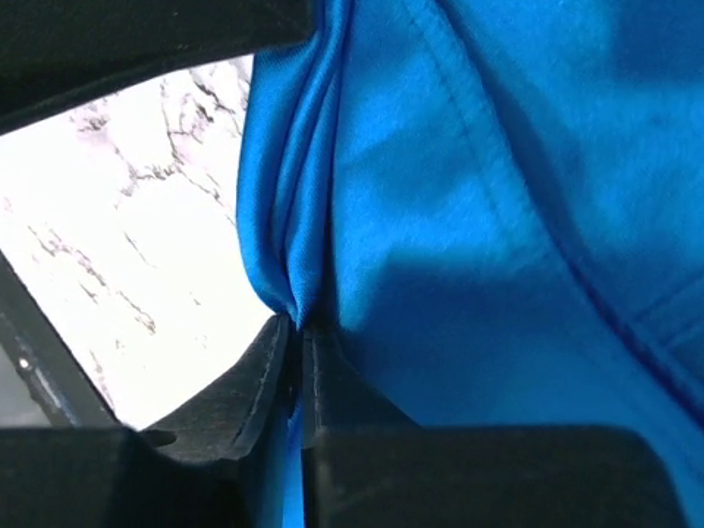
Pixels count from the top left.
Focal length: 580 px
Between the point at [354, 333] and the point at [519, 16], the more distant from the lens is the point at [354, 333].
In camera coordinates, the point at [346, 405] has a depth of 8.7 centimeters.
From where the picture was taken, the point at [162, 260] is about 20.7 centimeters away.
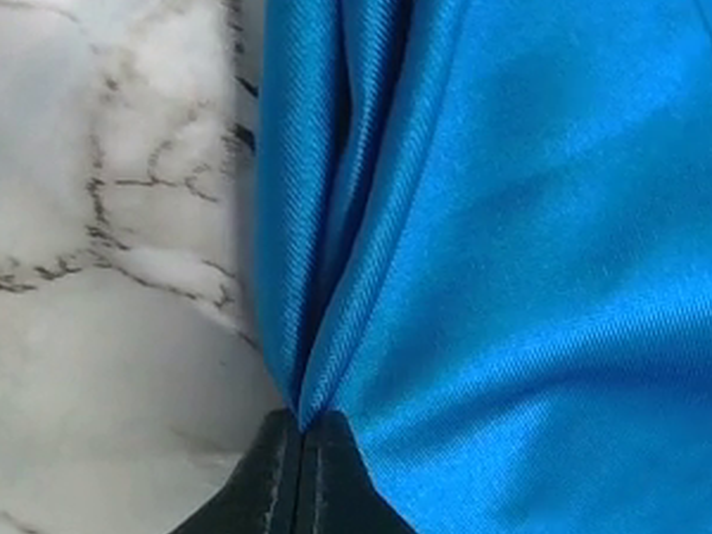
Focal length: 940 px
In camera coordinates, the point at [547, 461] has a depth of 16.5 centimeters.
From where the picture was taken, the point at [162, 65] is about 12.5 centimeters away.
